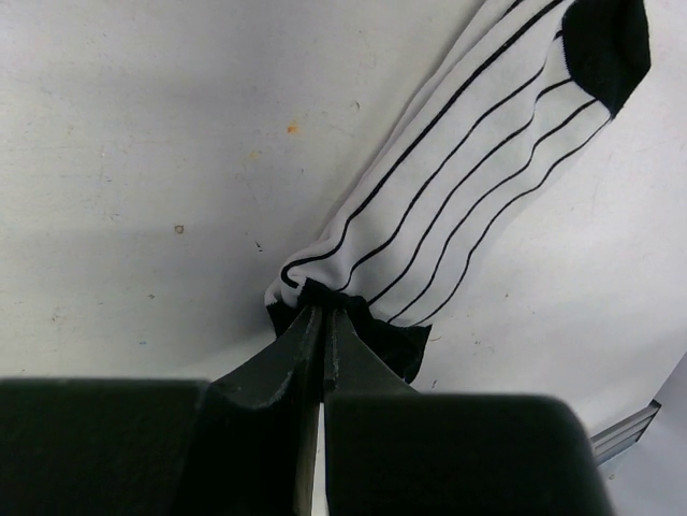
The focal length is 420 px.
Operator: Under 21 centimetres from the camera, the surface at <483, 34>? True or false?
Robot: true
Operator: Is the surface at <673, 410> nearer to the camera than the white striped sock at <472, 183>, or the other way round? Reply in plain English.
Robot: That's the white striped sock at <472, 183>.
Operator: Tell me: the surface at <406, 48> or the surface at <186, 53>, which is nearer the camera? Reply in plain English.
Robot: Looks like the surface at <186, 53>.
Operator: Which one is deeper in the image, the surface at <565, 177> or the surface at <96, 231>? Reply in plain English.
Robot: It would be the surface at <565, 177>.
Operator: I'm wondering how far the surface at <186, 53> is from the white striped sock at <472, 183>. Reply in plain English.
Robot: It comes to 11.2 centimetres.
Operator: If I'm looking through this camera, how far away is the surface at <118, 32>? Reply in plain English.
Robot: 9.1 centimetres or so.
Operator: Give an estimate of the distance between the surface at <406, 48> and the surface at <673, 410>. Reply in plain English.
Robot: The distance is about 67.2 centimetres.
